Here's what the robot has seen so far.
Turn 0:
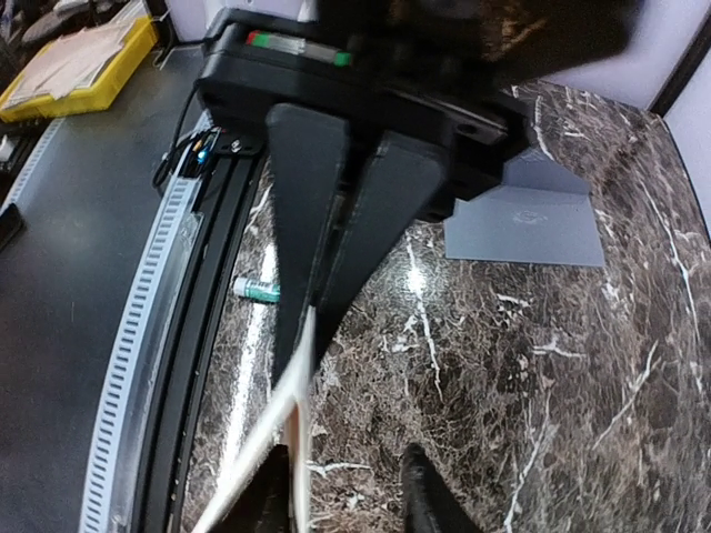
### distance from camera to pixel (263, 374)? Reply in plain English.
As far as I can tell, pixel (263, 374) is 372 millimeters from the camera.

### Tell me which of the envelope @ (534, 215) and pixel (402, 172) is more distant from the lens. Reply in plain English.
Of the pair the envelope @ (534, 215) and pixel (402, 172), the one farther out is the envelope @ (534, 215).

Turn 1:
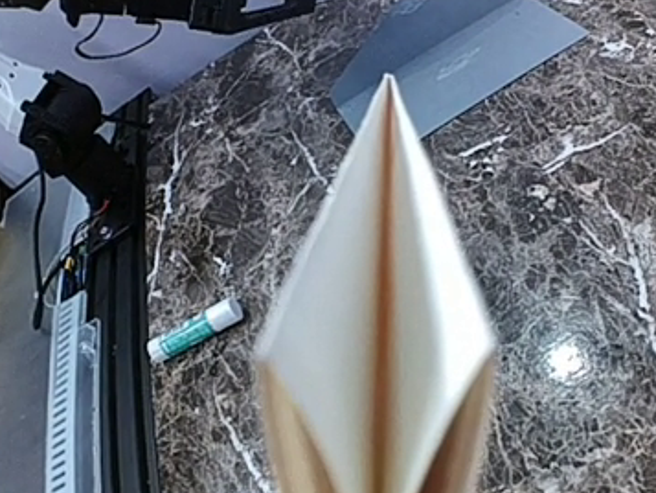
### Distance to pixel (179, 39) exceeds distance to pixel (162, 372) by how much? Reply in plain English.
Along the optical axis, pixel (179, 39) is offset behind pixel (162, 372) by 319 millimeters.

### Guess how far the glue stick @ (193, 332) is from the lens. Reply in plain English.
As far as I can tell, the glue stick @ (193, 332) is 474 millimeters from the camera.

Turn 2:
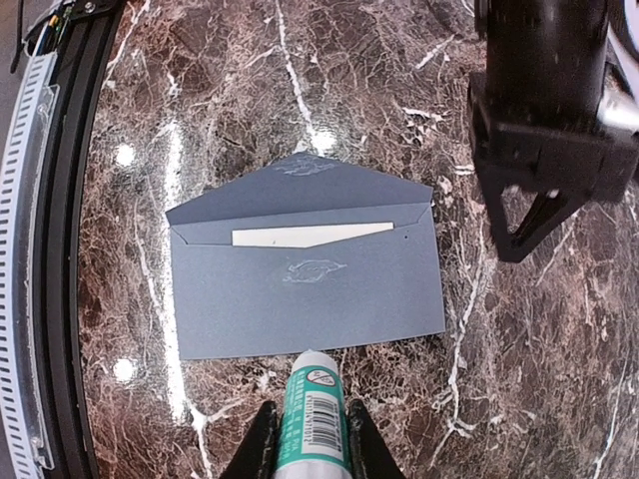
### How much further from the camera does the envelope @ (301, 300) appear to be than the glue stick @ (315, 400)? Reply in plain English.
Behind the glue stick @ (315, 400), at a greater camera distance, sits the envelope @ (301, 300), by 174 millimeters.

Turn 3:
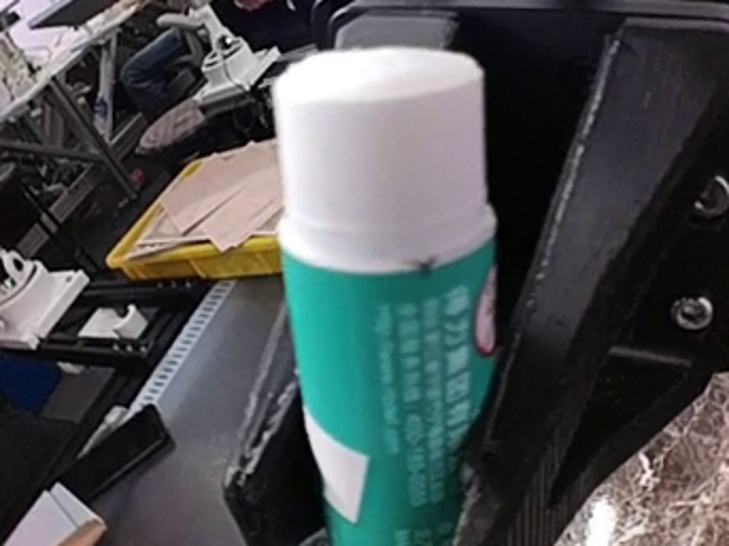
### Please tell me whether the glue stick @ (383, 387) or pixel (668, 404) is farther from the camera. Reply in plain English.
Given the glue stick @ (383, 387) and pixel (668, 404), the farther one from the lens is pixel (668, 404).

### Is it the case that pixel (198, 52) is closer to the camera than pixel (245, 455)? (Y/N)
N

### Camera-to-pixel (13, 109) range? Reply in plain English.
Along the camera's viewing axis, pixel (13, 109) is 2978 millimeters out.

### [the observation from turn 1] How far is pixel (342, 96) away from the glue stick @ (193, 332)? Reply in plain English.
Pixel (342, 96) and the glue stick @ (193, 332) sit about 263 millimeters from each other.

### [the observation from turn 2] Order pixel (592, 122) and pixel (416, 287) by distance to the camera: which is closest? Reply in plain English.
Of pixel (592, 122) and pixel (416, 287), the one in front from the camera's view is pixel (592, 122).

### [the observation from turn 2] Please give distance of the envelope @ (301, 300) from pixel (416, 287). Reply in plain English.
The straight-line distance between the envelope @ (301, 300) and pixel (416, 287) is 94 millimeters.

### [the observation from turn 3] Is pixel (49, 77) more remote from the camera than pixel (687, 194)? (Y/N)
Y

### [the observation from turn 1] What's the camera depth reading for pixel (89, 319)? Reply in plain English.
The estimated depth of pixel (89, 319) from the camera is 585 millimeters.

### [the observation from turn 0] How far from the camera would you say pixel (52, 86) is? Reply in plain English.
Relative to the camera, pixel (52, 86) sits at a depth of 507 millimeters.

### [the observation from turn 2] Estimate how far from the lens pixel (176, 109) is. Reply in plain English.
Looking through the camera, pixel (176, 109) is about 281 millimeters away.

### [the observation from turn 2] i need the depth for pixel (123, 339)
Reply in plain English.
The range from the camera to pixel (123, 339) is 252 millimeters.

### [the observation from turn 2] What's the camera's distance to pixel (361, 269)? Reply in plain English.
As far as I can tell, pixel (361, 269) is 267 millimeters from the camera.

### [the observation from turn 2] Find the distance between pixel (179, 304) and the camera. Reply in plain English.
The depth of pixel (179, 304) is 257 millimeters.

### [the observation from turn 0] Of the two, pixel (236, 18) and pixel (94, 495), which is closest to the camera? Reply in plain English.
In the comparison between pixel (236, 18) and pixel (94, 495), the closer to the camera is pixel (236, 18).

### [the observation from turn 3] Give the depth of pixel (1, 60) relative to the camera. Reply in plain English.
Pixel (1, 60) sits 2996 millimeters from the camera.

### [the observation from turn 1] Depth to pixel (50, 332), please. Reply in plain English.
The camera sees pixel (50, 332) at a depth of 604 millimeters.

